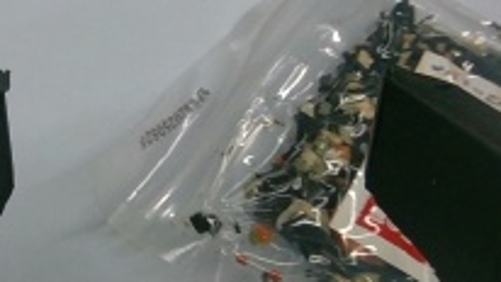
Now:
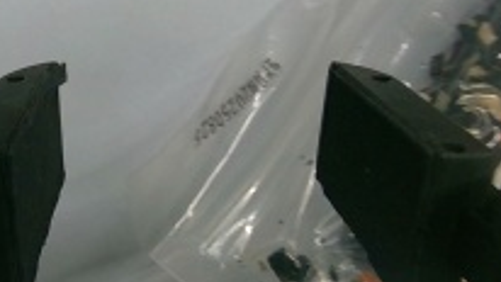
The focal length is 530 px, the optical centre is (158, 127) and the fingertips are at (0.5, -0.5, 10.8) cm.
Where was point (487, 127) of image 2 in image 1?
[359, 123]
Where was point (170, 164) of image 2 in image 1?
[125, 163]
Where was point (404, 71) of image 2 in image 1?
[300, 89]
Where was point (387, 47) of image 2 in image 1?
[286, 73]
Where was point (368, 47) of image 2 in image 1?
[271, 74]
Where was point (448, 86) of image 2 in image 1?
[330, 97]
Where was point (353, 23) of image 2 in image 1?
[262, 57]
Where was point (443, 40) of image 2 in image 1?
[331, 64]
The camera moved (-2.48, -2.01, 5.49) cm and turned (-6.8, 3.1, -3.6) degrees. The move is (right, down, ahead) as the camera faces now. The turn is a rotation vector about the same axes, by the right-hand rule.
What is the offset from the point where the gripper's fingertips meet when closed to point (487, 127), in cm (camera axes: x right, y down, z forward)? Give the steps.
Match in image 1: (359, 123)
Lens distortion: small
With the camera's turn undone = (359, 123) rotated by (6.8, -3.1, 3.6) degrees = (330, 72)
Parallax in x = 330 - 487 = -157 px
Pixels from centre = 330 - 158 = 172 px
Depth = (focal length * move right - pixels from centre * move ahead) / parallax = (530 * (-2.48) - 172 * 5.49) / (-157) = (-1314.4 - 944.28) / (-157) = -2258.68 / (-157) = 14.4 cm
Right of the camera = (x - centre x) * depth / focal length = (487 - 158) * 14.4 / 530 = 8.9 cm
Down from the camera = (y - centre y) * depth / focal length = (127 - 127) * 14.4 / 530 = 0.0 cm
From the fingertips = (right, down, depth) - fingertips = (8.9, 0.0, 14.4) - (0.5, -0.5, 10.8) = (8.4, 0.5, 3.6) cm
Between the fingers? no
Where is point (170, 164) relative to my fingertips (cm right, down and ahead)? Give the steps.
Match in image 1: (125, 163)
Lens distortion: small
With the camera's turn undone = (125, 163) rotated by (6.8, -3.1, 3.6) degrees = (96, 97)
Parallax in x = 96 - 170 = -74 px
Pixels from centre = 96 - 158 = -62 px
Depth = (focal length * move right - pixels from centre * move ahead) / parallax = (530 * (-2.48) - (-62) * 5.49) / (-74) = (-1314.4 - (-340.38)) / (-74) = -974.02 / (-74) = 13.2 cm
Right of the camera = (x - centre x) * depth / focal length = (170 - 158) * 13.2 / 530 = 0.3 cm
Down from the camera = (y - centre y) * depth / focal length = (164 - 127) * 13.2 / 530 = 0.9 cm
From the fingertips = (right, down, depth) - fingertips = (0.3, 0.9, 13.2) - (0.5, -0.5, 10.8) = (-0.2, 1.4, 2.4) cm
Between the fingers? no
